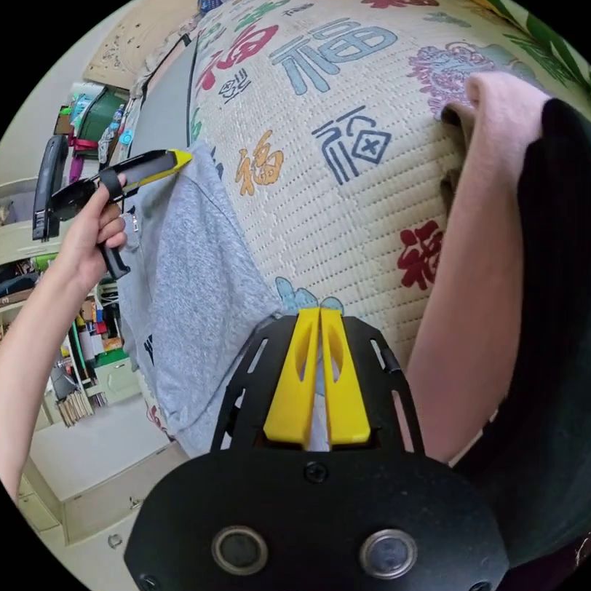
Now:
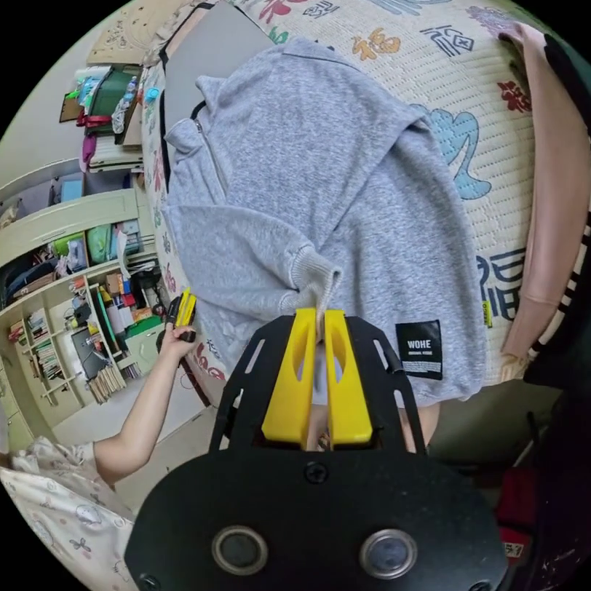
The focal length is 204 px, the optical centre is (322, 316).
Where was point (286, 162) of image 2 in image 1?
[184, 316]
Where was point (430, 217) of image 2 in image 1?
hidden
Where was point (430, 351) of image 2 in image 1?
hidden
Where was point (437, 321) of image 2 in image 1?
hidden
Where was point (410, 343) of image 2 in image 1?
hidden
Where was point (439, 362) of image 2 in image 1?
hidden
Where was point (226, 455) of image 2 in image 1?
on the gripper
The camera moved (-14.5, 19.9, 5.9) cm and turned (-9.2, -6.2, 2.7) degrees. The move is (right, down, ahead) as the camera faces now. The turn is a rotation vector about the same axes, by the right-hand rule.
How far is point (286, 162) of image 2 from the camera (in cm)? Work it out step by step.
Match in image 1: (184, 316)
Lens distortion: too large to triangulate
Estimated depth ≈ 26.5 cm
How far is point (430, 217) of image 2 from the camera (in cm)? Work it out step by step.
Match in image 1: hidden, so can't triangulate
Estimated depth ≈ 21.8 cm
